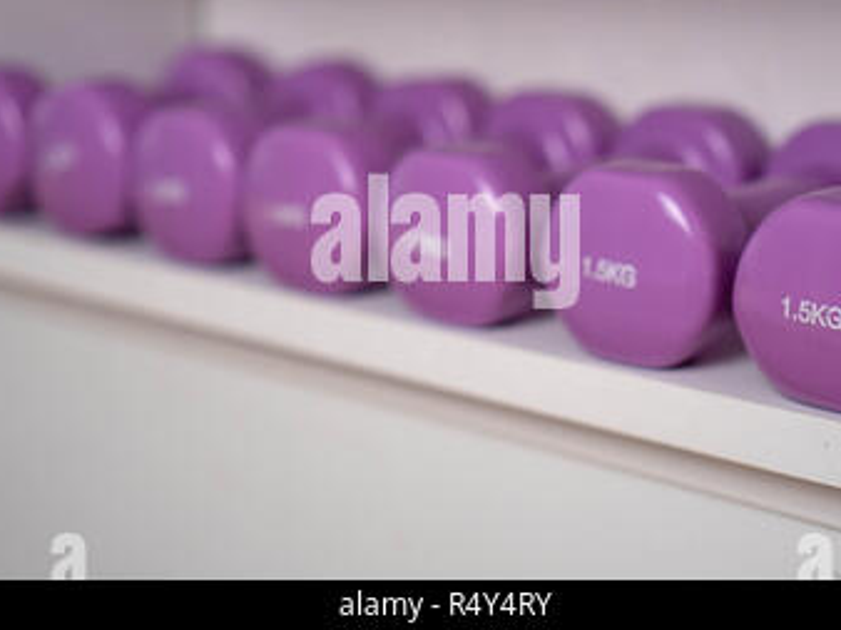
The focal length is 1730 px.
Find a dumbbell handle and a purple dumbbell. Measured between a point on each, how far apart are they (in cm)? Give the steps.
Dumbbell handle: pixel (770, 195), depth ≈ 73.9 cm
Purple dumbbell: pixel (705, 232), depth ≈ 68.0 cm
Offset in the image plane ≈ 4.0 cm
Depth offset = 73.9 − 68.0 = 5.9 cm
Distance = √(offset in the image plane² + depth offset²) = √(4.0² + 5.9²) = 7.1 cm
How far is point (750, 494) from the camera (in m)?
0.682
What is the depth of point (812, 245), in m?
0.651
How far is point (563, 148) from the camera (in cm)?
90.2
